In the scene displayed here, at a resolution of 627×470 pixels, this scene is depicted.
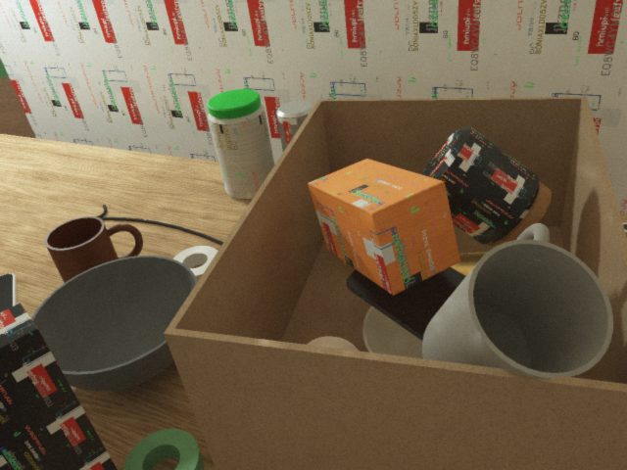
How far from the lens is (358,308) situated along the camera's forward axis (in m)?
0.613

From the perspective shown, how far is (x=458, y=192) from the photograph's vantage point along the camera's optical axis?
0.511 m

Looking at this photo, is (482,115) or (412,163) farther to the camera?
(412,163)

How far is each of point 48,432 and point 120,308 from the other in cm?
25.7

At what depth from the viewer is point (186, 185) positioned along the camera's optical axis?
90.1 cm

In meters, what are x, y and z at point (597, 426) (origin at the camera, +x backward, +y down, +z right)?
(-0.315, 0.109, 0.161)

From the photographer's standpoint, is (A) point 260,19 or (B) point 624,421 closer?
(B) point 624,421

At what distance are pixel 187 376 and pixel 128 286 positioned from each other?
27.9 centimetres

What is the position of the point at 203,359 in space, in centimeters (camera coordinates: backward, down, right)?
(-38.0, 8.5, -7.5)

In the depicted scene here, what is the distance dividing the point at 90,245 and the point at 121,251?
0.117m

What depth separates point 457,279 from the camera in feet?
1.652

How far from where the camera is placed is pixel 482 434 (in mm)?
347

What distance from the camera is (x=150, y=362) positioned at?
1.680 ft

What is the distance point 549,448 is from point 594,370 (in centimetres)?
14.1

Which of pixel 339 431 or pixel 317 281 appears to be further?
pixel 317 281

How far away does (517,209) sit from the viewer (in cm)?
50.7

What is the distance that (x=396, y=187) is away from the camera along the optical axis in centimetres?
46.1
